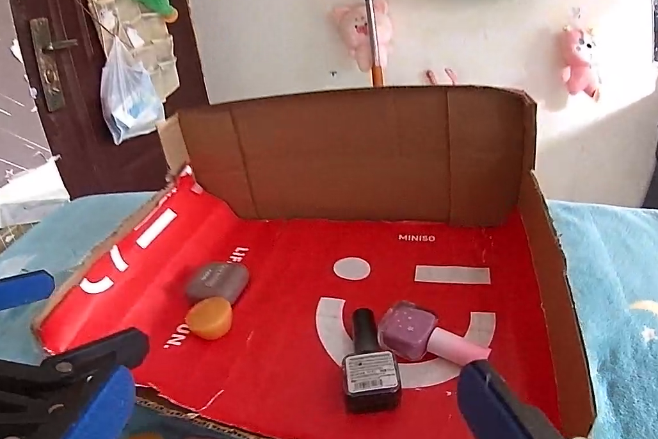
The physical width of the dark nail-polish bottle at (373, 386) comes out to 32 mm.
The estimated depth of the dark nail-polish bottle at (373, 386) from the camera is 215 mm.
